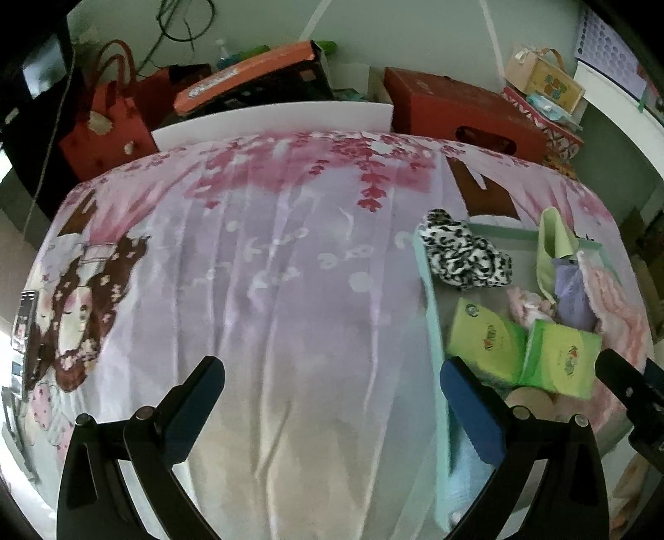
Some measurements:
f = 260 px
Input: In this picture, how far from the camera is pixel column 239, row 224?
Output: It's 9.0 in away.
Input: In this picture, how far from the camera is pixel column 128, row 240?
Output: It's 8.9 in away.
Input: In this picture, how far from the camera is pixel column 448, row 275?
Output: It's 6.5 in away.
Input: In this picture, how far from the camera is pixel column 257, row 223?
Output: It's 9.1 in away.
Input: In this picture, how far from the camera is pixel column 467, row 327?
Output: It's 6.0 in away.
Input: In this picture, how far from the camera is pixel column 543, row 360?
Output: It's 4.7 in away.
